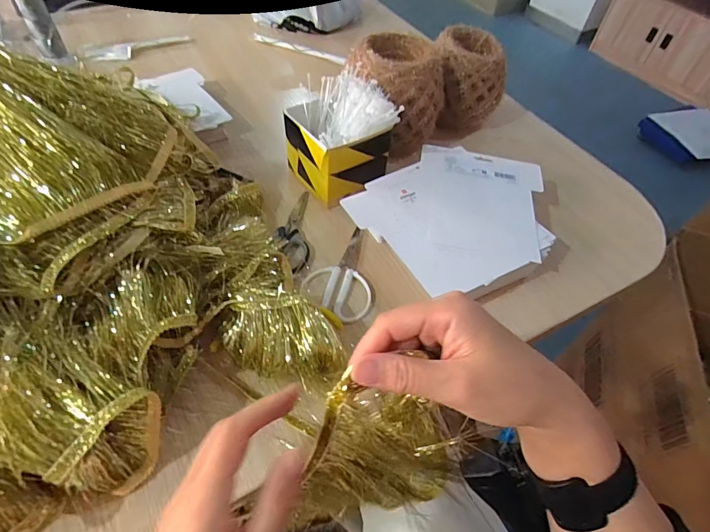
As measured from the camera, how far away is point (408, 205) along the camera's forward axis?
511mm

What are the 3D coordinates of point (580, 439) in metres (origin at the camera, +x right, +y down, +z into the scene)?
(0.132, 0.101, 0.245)

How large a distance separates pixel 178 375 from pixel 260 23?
0.84m

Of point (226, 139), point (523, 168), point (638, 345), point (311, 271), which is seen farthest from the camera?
point (638, 345)

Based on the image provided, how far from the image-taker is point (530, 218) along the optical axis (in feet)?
1.68

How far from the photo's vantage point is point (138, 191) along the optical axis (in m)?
0.42

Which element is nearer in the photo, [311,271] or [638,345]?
[311,271]

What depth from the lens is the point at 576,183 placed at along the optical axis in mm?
671

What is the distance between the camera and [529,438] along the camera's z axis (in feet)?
0.91

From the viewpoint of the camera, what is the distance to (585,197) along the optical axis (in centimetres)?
64.6

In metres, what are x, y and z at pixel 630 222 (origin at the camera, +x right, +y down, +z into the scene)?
(0.392, -0.062, 0.595)

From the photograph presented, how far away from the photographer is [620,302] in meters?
0.85

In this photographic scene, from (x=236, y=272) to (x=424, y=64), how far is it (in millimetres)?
381

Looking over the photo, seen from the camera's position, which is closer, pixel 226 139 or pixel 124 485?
pixel 124 485

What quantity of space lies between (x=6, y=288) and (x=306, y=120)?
377 millimetres

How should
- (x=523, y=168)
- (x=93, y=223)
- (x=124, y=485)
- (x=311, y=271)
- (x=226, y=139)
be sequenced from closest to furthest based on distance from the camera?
(x=124, y=485) → (x=93, y=223) → (x=311, y=271) → (x=523, y=168) → (x=226, y=139)

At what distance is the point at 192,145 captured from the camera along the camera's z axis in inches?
21.51

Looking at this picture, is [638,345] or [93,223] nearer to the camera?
[93,223]

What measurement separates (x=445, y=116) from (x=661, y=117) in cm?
205.9

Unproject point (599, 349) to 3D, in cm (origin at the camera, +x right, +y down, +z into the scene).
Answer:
(51.7, 17.8, 88.7)

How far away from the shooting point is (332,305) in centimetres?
47.3

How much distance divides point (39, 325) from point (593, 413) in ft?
1.37

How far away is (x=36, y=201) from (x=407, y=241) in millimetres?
356
